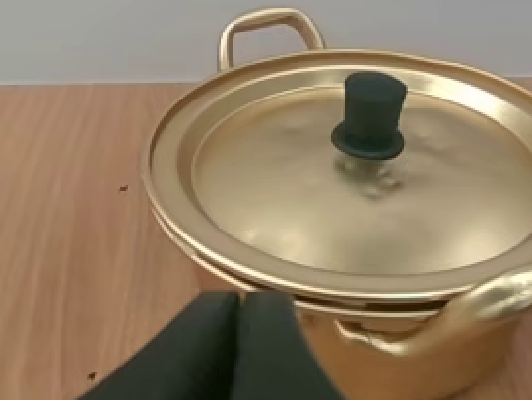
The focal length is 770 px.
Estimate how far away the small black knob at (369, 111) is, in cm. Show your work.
Real size: about 3.2 cm
Edges: (366, 158), (372, 72)
Size in the image = sqrt((372 - 366)^2 + (158 - 72)^2) = 86 px
Distance = focal length * real size / size in the image = 770 * 3.2 / 86 = 28.7 cm
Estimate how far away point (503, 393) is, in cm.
28.7
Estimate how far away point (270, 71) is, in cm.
34.6
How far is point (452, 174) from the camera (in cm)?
28.0
